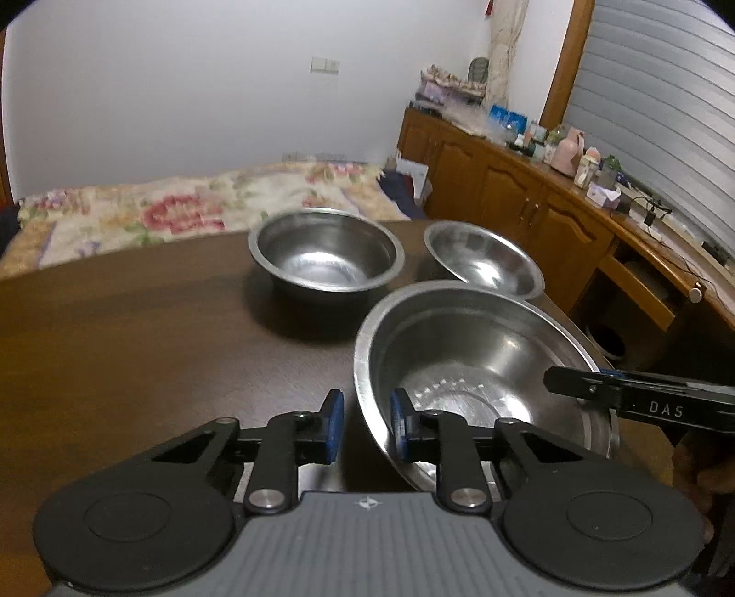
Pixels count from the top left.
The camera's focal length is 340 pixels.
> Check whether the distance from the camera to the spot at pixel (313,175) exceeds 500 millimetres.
Yep
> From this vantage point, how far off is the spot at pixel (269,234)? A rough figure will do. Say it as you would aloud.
Two hundred seventy-seven millimetres
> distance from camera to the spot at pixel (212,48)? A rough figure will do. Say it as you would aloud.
One thousand one hundred seventy-five millimetres
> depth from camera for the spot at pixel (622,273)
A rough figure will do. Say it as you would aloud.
Nine hundred fifty-two millimetres
